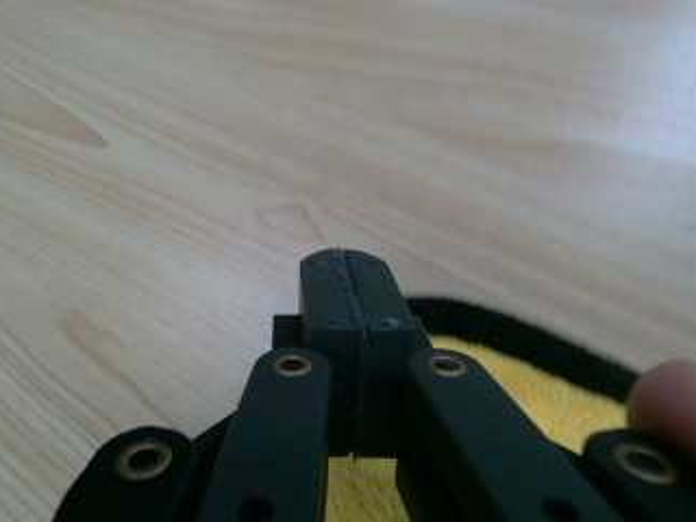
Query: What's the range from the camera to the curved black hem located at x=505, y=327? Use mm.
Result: 112
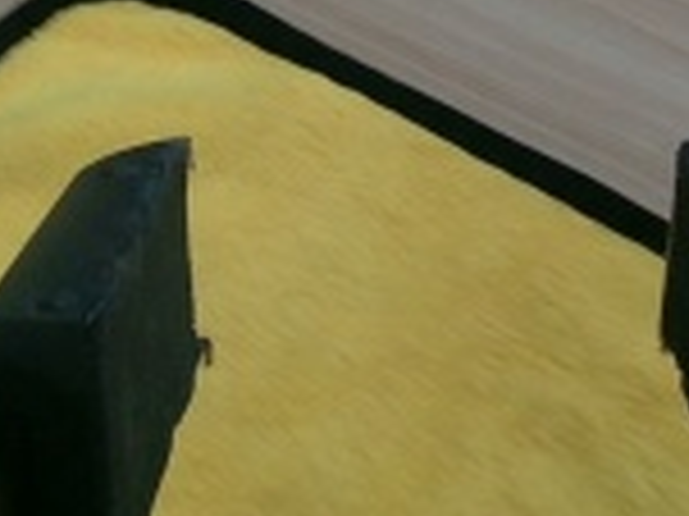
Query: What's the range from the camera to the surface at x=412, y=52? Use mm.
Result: 238
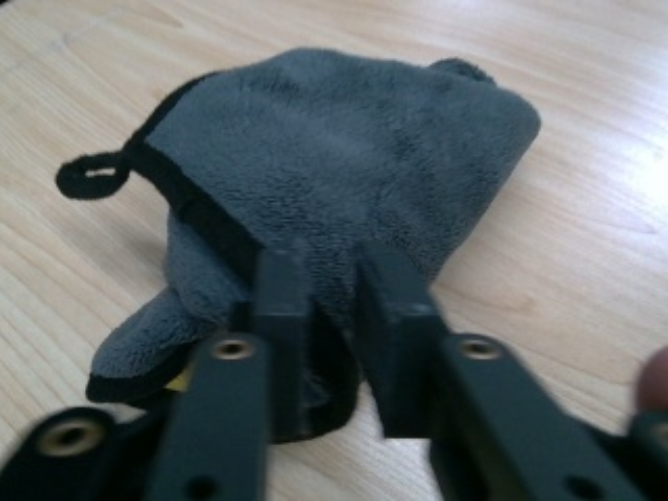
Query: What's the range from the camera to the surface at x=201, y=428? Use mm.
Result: 53
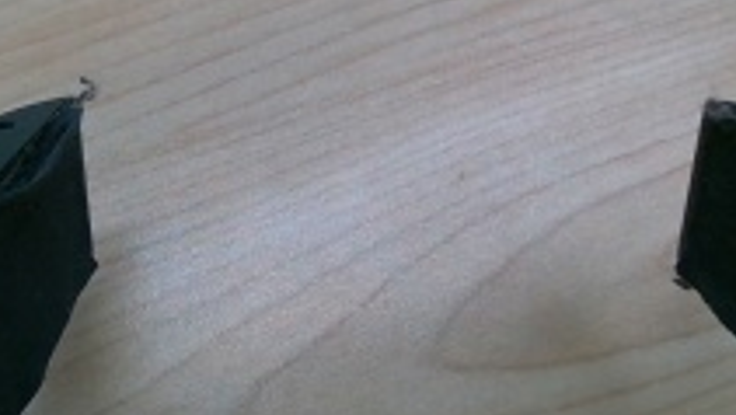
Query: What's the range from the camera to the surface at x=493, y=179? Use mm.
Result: 123
